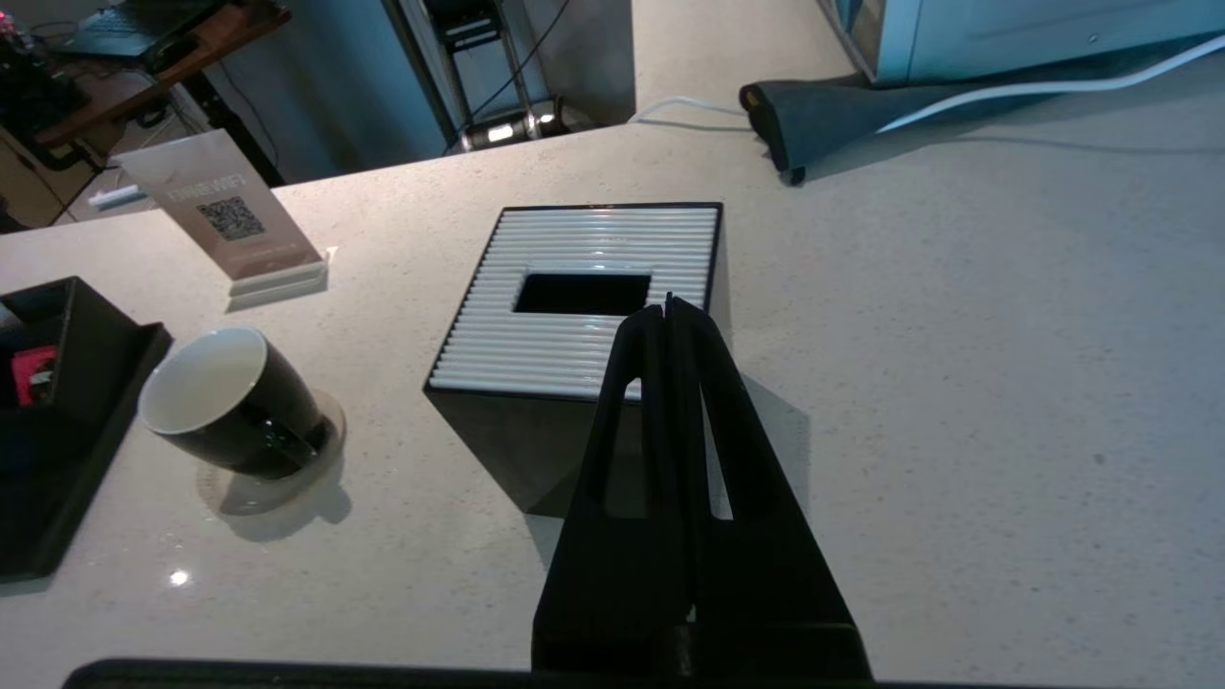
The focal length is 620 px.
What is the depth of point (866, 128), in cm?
55.1
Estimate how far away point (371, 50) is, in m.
1.591
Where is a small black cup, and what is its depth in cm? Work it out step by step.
Location: (227, 400)
Edge pixels: (179, 352), (290, 473)
Apparent span = sqrt((290 - 179)^2 + (473 - 352)^2) = 164 px
Actual span ≈ 11.7 cm
Distance from the camera = focal length * actual span / apparent span = 620 * 11.7 / 164 = 44.2 cm
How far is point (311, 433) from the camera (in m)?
0.463
